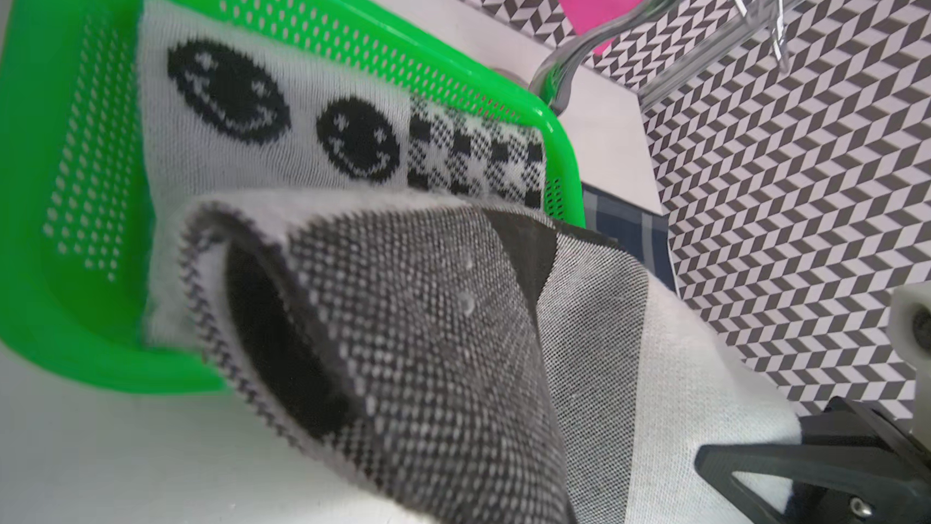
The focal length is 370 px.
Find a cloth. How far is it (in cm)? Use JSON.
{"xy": [256, 114], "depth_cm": 25.0}
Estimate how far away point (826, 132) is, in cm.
57.0
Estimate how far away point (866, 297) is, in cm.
54.2
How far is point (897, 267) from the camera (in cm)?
51.9
